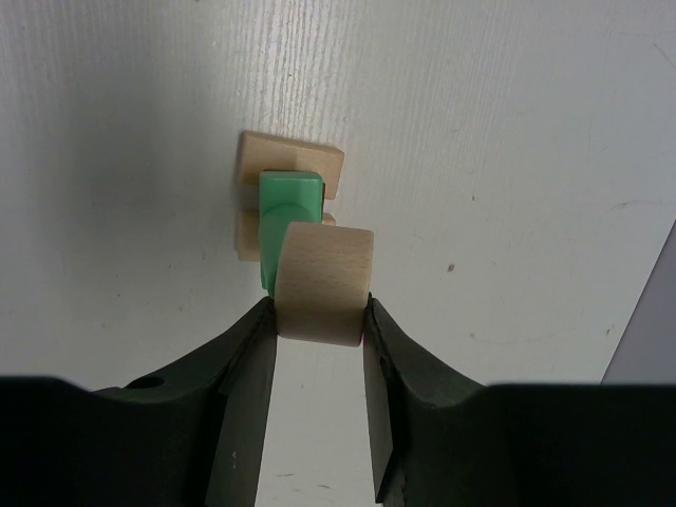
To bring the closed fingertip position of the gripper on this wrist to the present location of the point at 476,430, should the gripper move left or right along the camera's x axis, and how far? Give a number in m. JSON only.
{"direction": "right", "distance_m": 0.019}

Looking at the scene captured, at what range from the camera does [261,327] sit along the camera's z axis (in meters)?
0.11

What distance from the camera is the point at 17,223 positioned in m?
0.23

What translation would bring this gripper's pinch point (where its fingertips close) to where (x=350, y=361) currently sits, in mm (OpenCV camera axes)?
(16, 64, 180)

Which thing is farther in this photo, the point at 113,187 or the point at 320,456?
the point at 320,456

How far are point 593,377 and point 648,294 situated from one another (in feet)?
0.33

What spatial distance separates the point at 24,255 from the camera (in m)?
0.23

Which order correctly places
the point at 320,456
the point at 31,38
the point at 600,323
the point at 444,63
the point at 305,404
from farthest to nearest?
the point at 600,323 → the point at 320,456 → the point at 305,404 → the point at 444,63 → the point at 31,38

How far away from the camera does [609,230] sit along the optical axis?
0.35 m

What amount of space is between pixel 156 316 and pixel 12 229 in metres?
0.09

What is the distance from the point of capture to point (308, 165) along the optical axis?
244 mm

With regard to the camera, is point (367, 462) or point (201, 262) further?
point (367, 462)

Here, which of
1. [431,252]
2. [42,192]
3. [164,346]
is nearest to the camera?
[42,192]

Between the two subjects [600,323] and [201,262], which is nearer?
[201,262]

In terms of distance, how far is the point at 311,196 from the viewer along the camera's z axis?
0.20 meters

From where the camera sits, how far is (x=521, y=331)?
0.37m

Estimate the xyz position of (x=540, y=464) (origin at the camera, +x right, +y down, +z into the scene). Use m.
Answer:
(0.015, 0.015, 0.030)

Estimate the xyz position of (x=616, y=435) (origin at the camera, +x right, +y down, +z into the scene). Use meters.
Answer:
(0.021, 0.014, 0.031)

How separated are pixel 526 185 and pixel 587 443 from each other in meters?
0.31

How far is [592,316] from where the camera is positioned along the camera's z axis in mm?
385

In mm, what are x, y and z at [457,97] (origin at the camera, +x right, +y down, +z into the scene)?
(77, -105, 266)

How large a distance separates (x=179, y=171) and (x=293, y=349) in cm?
14.9

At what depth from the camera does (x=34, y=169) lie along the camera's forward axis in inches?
8.64

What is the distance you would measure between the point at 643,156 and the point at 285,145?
0.29 m

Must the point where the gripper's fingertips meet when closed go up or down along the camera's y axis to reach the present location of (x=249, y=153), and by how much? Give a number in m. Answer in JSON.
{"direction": "up", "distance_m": 0.076}

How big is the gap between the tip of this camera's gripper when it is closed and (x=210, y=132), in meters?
0.14

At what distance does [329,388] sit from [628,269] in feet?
0.96
